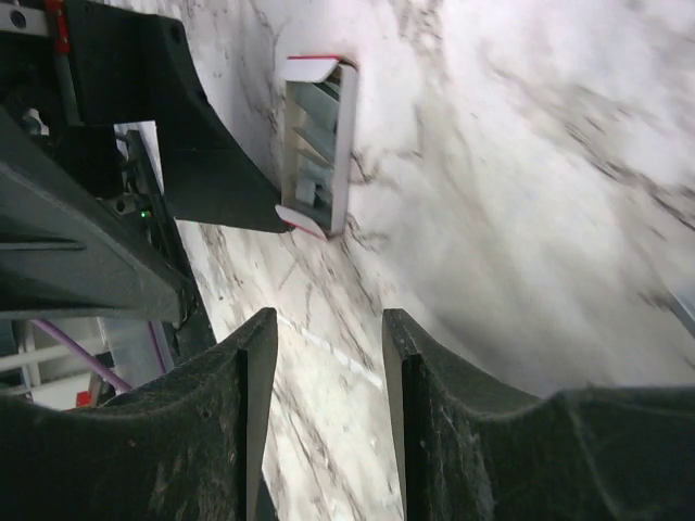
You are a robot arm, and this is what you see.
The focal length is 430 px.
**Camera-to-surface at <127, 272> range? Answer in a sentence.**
The surface at <127, 272> sits 0.129m from the camera.

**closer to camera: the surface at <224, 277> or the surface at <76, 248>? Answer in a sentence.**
Between the surface at <224, 277> and the surface at <76, 248>, the one closer to the camera is the surface at <76, 248>.

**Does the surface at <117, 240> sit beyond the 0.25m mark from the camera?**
Nope

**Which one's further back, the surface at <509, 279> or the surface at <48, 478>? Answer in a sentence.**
Between the surface at <509, 279> and the surface at <48, 478>, the more distant from the lens is the surface at <509, 279>.

